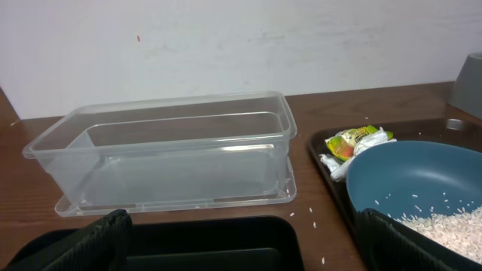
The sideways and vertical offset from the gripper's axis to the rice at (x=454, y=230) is 0.223 metres to the right and 0.129 metres down.
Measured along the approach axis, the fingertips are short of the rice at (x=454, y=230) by 0.115 metres.
